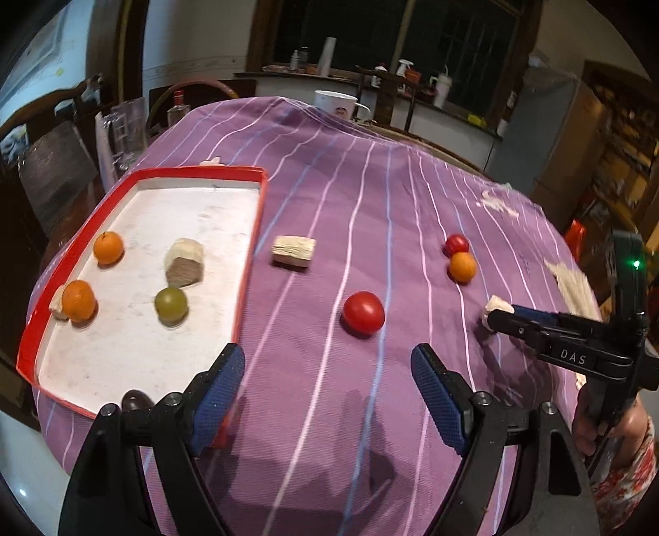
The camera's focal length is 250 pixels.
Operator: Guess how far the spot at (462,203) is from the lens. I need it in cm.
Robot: 41.5
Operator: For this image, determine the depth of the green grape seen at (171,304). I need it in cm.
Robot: 15.8
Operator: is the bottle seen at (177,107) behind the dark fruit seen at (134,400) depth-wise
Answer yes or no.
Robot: Yes.
